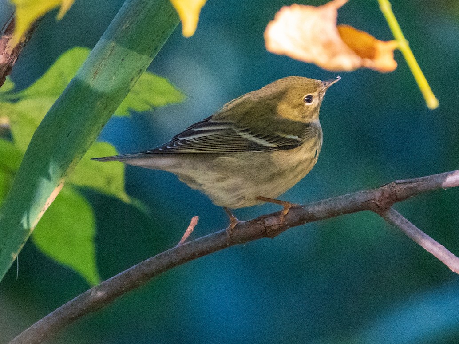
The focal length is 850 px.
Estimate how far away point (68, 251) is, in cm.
56.3
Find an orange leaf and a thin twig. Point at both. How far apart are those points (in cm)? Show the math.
Orange leaf: at (326, 39), depth ≈ 39.5 cm
Thin twig: at (397, 31), depth ≈ 38.5 cm
Gap across the image ≈ 3.1 cm
Depth gap = 39.5 - 38.5 = 1.0 cm
Distance = √(gap across the image² + depth gap²) = √(3.1² + 1.0²) = 3.3 cm
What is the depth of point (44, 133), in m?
0.491
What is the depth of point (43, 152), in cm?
49.0
